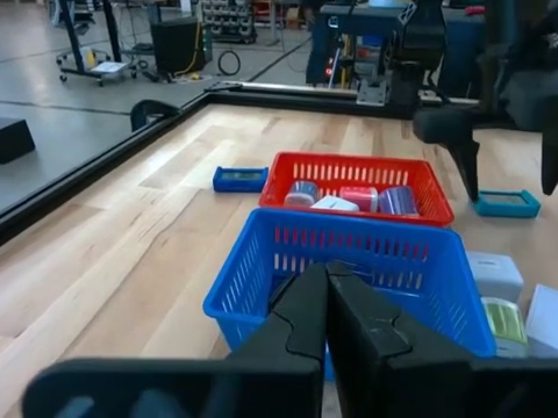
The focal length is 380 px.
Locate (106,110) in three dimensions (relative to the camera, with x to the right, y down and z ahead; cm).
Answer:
(-147.0, -83.6, 324.8)

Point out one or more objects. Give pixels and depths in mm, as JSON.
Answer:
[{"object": "red tray", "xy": [357, 191], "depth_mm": 369}]

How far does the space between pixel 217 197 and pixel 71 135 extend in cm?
281.9

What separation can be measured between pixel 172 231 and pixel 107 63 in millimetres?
4347

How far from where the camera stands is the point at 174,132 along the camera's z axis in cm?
59.0

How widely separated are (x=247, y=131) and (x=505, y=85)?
1.208 ft

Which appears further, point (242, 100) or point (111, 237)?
point (242, 100)

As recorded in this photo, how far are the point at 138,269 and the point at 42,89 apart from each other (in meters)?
4.280

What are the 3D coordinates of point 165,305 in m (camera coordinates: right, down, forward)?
(-0.085, 0.073, 0.284)

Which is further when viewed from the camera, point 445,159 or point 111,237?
point 445,159

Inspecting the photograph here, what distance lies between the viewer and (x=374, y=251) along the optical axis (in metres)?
0.287

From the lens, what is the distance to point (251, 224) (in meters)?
0.278

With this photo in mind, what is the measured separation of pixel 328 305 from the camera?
82mm

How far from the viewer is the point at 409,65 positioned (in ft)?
2.047

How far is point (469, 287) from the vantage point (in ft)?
0.719

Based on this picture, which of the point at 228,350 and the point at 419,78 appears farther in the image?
the point at 419,78

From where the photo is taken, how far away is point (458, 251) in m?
0.247

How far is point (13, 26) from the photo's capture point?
536.8 cm
